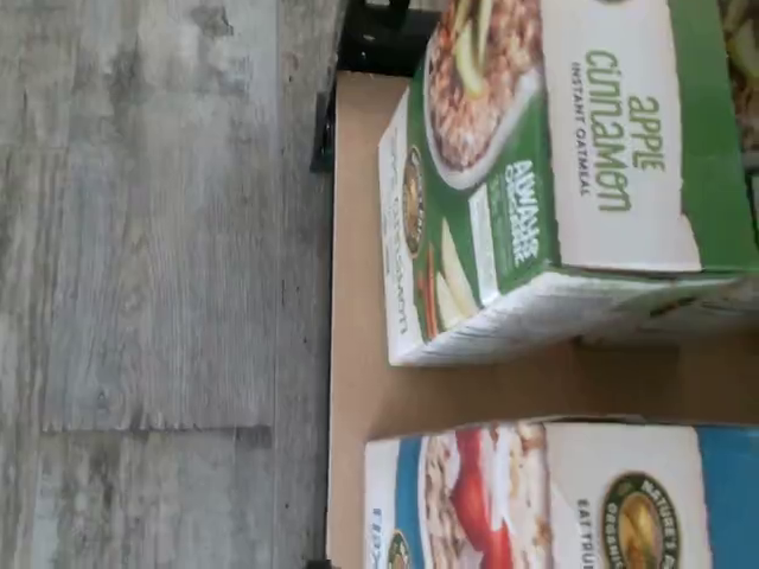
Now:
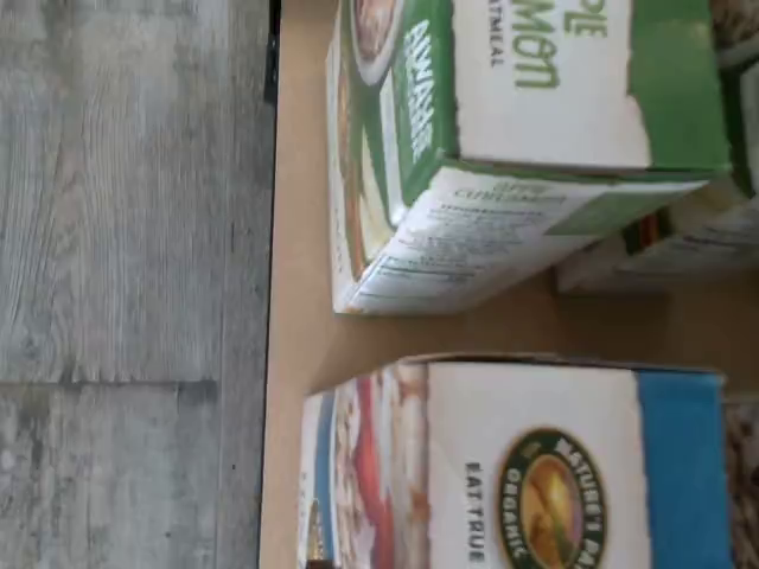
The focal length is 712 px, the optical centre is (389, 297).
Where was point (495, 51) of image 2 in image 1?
[583, 184]
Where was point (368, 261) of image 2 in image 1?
[445, 328]
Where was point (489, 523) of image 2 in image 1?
[596, 544]
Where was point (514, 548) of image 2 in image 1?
[615, 562]
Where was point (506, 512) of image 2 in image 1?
[608, 536]
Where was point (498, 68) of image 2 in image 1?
[586, 196]
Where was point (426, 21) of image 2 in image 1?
[529, 162]
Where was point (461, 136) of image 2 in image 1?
[561, 249]
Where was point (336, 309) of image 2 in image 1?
[392, 363]
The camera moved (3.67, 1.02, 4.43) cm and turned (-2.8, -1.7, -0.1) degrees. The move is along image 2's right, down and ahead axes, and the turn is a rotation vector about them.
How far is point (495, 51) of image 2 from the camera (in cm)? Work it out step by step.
In image 1: (583, 184)
Lens distortion: small
Corrected for the turn = (583, 184) rotated by (2.8, 1.7, 0.1) degrees = (608, 147)
Shift in x = 608 - 495 = 113 px
Pixels from centre = 608 - 389 = 219 px
Depth = (focal length · move right - pixels from centre · move ahead) / shift = (712 · 3.67 - 219 · 4.43) / 113 = (2613.04 - 970.17) / 113 = 1642.87 / 113 = 14.5 cm
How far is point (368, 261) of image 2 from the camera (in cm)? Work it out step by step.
In image 1: (445, 328)
Lens distortion: small
Corrected for the turn = (445, 328) rotated by (2.8, 1.7, 0.1) degrees = (466, 293)
Shift in x = 466 - 368 = 98 px
Pixels from centre = 466 - 389 = 77 px
Depth = (focal length · move right - pixels from centre · move ahead) / shift = (712 · 3.67 - 77 · 4.43) / 98 = (2613.04 - 341.11) / 98 = 2271.93 / 98 = 23.2 cm
